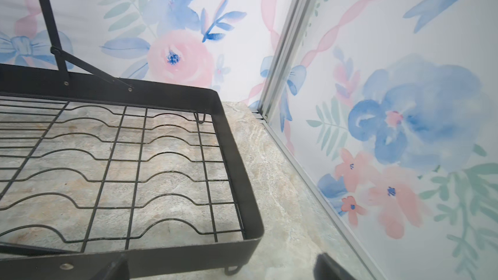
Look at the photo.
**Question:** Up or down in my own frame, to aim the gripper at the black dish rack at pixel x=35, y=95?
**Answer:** Shift up.

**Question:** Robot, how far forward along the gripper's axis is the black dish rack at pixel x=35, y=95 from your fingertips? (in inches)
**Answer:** 10.3 in along the approach axis.

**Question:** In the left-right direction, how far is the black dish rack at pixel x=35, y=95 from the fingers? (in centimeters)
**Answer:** It's 29.4 cm left.

